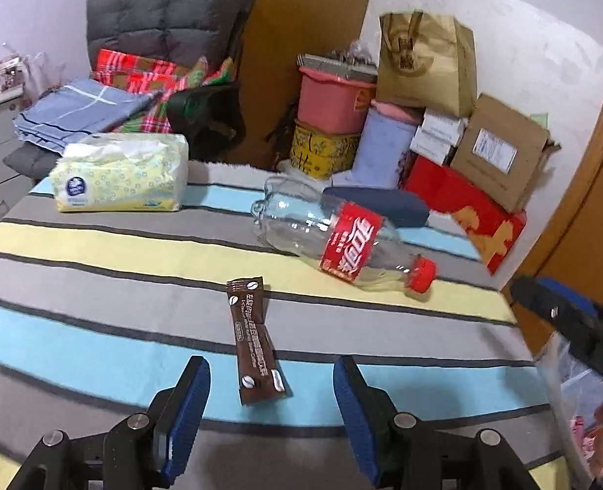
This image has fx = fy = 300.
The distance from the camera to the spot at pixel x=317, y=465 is 5 inches.
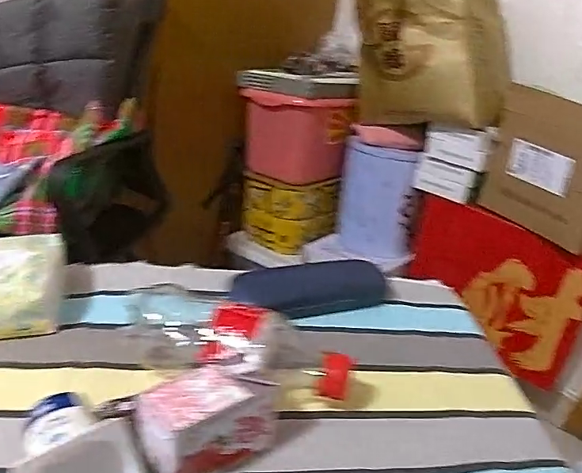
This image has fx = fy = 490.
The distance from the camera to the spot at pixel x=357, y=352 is 14 inches.
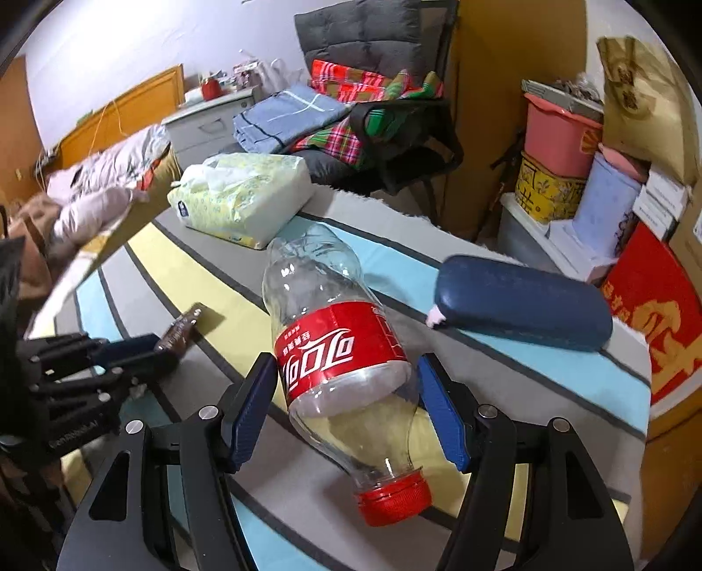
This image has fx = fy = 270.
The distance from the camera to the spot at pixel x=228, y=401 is 3 inches.
